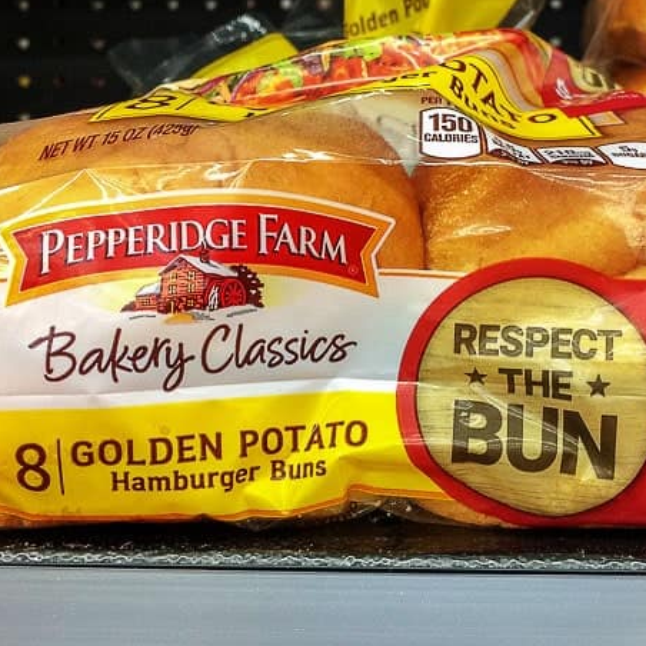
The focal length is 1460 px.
How far off is the gold circular badge at x=532, y=396 from whoever took this picture?
Answer:
approx. 0.317 m
Can you tell how far the red label at x=620, y=366 is from the camera?
Answer:
approx. 0.315 m
Measure the package label at x=389, y=379 to the gold circular badge at x=532, y=396, straight line.
Answer:
approx. 0.031 m
Could you estimate how far point x=96, y=430 is from the camera?
Answer:
approx. 0.314 m
At what distance from the camera does point x=159, y=210 appear?
Answer:
approx. 0.317 m
How far apart, point to point, are the red label at x=620, y=366 and point x=302, y=185?
Answer:
approx. 0.080 m
